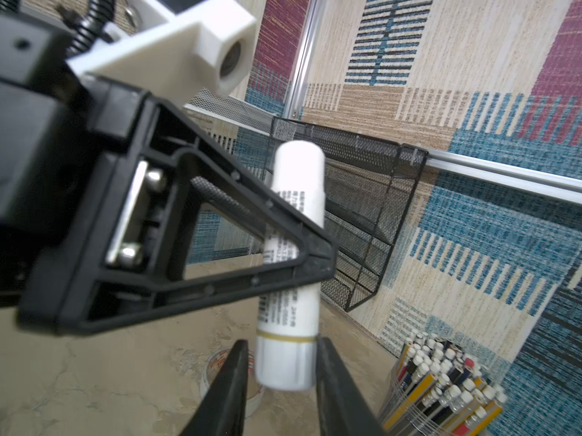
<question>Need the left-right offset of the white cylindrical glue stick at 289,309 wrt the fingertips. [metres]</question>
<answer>right 0.004m</answer>
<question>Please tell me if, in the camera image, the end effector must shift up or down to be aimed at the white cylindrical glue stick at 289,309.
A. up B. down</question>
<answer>A.</answer>
